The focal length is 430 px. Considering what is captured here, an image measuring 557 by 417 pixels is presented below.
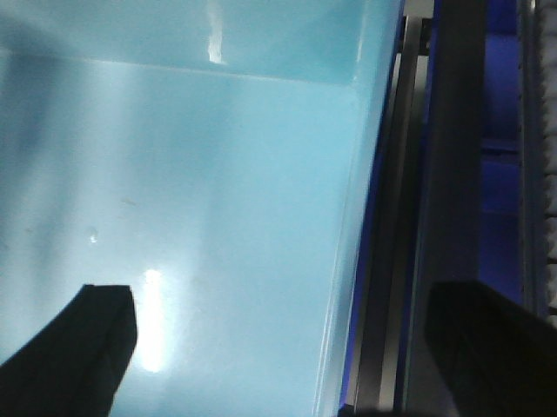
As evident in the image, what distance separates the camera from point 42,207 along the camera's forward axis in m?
0.255

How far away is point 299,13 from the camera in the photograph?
208 mm

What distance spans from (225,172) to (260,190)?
2.3 centimetres

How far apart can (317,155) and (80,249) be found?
144 mm

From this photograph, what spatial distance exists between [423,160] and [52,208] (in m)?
0.236

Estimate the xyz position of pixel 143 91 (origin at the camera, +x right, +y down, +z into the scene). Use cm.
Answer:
(-8.1, -6.2, 26.0)

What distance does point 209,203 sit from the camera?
0.244 meters

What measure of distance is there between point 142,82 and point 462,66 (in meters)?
0.226

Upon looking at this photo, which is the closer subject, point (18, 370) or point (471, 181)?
point (18, 370)

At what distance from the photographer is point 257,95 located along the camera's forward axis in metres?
0.252

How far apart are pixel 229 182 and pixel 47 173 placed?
4.31 inches

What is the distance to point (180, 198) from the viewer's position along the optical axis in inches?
9.71

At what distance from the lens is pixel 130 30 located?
0.233 meters

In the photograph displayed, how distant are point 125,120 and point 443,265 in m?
0.213

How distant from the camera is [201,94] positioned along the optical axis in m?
0.256

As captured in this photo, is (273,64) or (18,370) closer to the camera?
(18,370)

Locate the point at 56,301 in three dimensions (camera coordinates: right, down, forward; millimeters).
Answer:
(-123, 59, 243)

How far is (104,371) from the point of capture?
9.3cm

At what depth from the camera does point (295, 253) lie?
0.777ft

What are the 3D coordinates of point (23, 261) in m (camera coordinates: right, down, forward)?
(-0.145, 0.038, 0.249)
